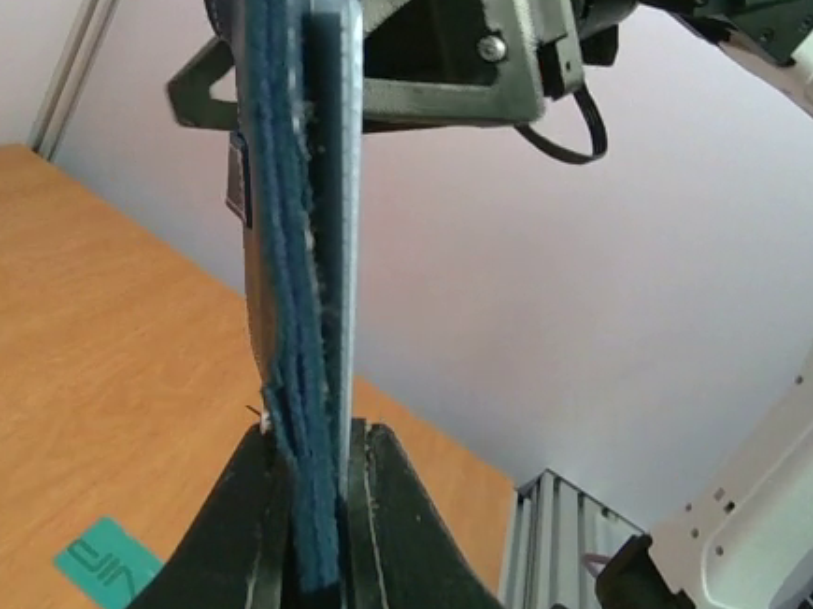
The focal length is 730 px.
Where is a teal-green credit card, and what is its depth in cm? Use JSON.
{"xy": [105, 561], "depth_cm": 45.7}
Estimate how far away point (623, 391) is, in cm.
77.3
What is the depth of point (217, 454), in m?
0.59
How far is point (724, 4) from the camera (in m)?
0.28
